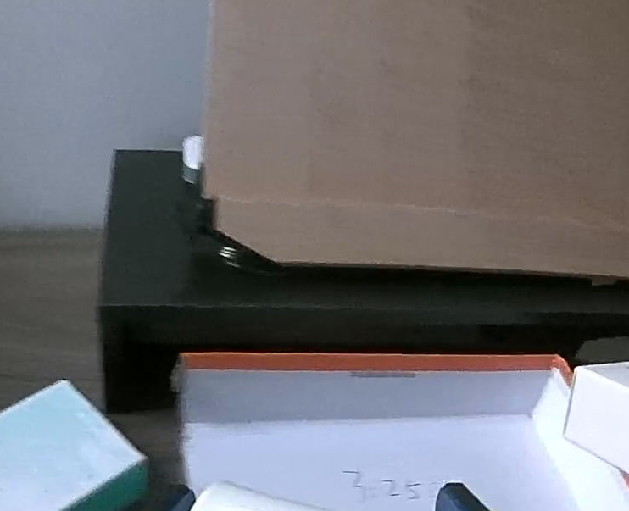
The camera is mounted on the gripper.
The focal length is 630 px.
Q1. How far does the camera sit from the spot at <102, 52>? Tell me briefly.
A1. Looks like 427 millimetres.

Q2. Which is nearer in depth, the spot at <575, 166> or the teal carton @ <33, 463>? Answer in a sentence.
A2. It's the teal carton @ <33, 463>.

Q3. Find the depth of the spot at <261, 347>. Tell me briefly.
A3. 322 millimetres from the camera.

